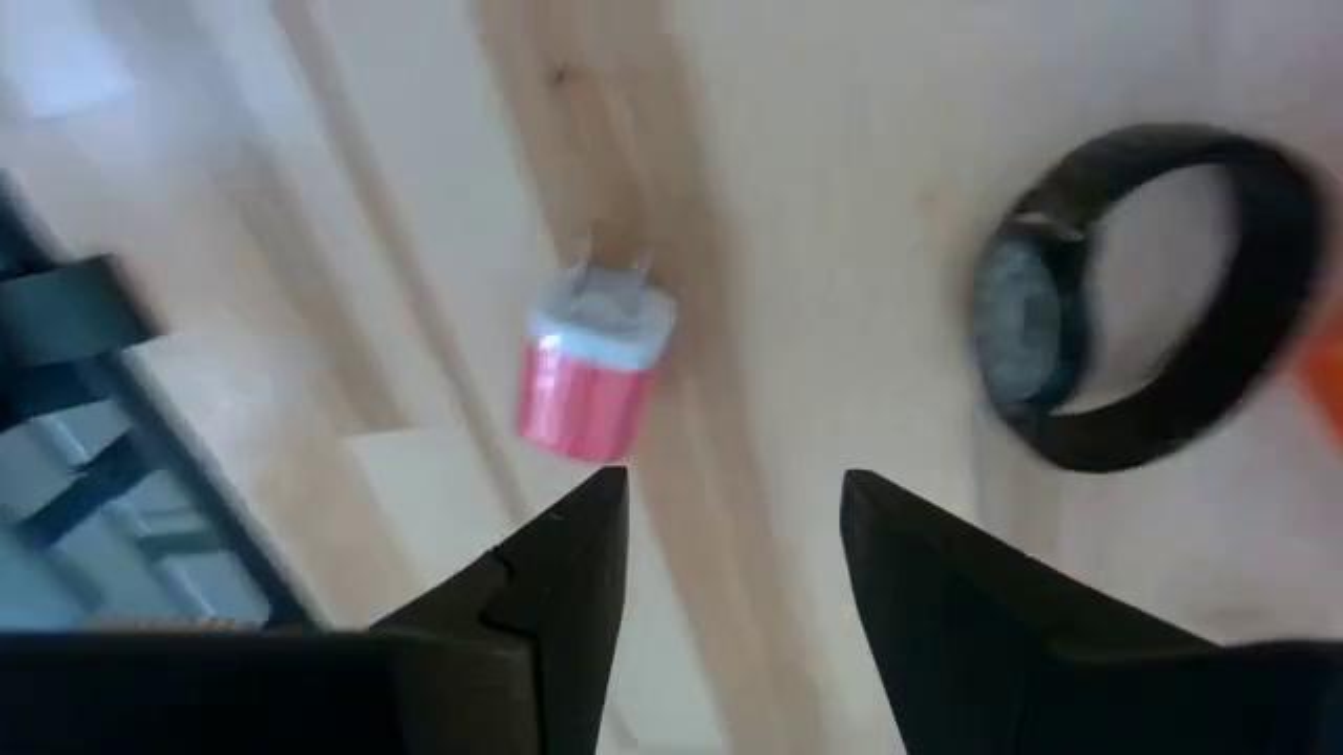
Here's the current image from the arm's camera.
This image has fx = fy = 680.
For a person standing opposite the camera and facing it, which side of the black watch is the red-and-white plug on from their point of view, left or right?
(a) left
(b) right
(b)
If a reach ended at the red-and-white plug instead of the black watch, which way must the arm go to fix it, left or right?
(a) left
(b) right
(b)
